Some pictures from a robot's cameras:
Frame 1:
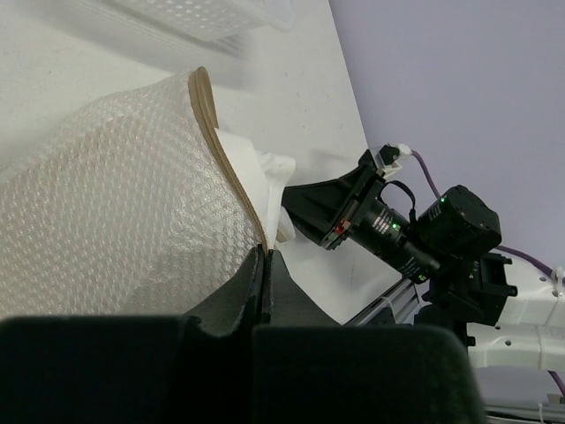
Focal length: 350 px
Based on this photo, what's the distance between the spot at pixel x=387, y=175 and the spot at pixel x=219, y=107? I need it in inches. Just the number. 8.8
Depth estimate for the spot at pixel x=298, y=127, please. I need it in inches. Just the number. 21.4
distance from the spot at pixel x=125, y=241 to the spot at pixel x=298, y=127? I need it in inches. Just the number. 16.0
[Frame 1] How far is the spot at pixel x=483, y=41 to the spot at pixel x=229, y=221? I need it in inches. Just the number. 29.6
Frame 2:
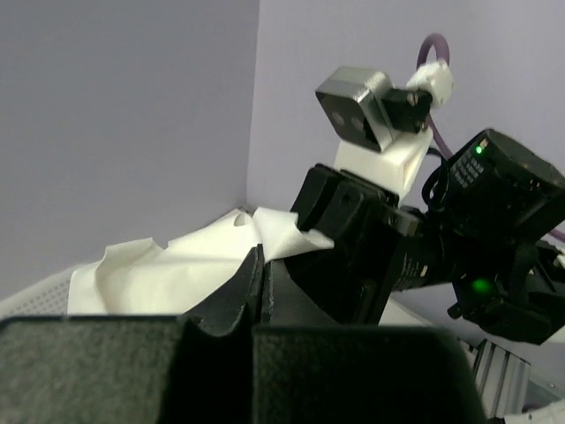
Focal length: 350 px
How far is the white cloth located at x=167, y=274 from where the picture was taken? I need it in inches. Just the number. 6.8
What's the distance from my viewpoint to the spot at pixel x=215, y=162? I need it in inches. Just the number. 33.7
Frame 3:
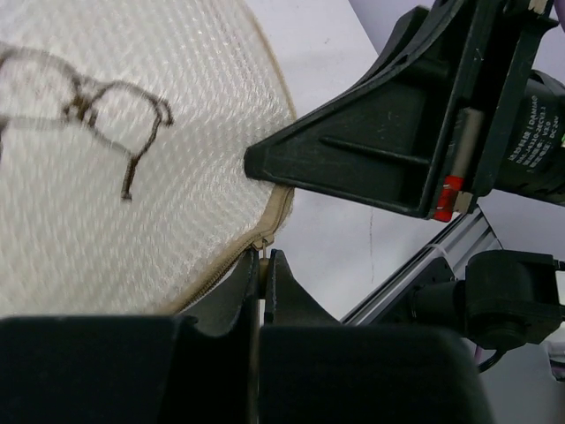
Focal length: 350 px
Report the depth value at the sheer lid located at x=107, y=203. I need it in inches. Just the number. 4.4
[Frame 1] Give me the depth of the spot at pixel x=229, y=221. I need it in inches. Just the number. 6.8
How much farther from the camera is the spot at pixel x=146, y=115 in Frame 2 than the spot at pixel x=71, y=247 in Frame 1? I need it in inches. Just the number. 17.7
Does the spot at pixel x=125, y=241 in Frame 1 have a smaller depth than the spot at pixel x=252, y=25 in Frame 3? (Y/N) N.
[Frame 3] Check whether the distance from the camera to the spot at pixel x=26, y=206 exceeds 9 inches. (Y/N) N.
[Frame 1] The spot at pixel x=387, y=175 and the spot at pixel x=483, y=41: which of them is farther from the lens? spot at pixel x=483, y=41
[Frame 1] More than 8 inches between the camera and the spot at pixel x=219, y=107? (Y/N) Y.
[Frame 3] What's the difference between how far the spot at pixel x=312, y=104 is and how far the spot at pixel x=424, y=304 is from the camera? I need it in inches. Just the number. 2.3
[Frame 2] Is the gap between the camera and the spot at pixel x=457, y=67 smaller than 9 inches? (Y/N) N.
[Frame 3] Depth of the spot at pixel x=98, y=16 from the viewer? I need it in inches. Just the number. 4.5
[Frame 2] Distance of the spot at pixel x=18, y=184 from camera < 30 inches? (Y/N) Y.
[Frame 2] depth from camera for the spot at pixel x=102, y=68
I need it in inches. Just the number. 21.1
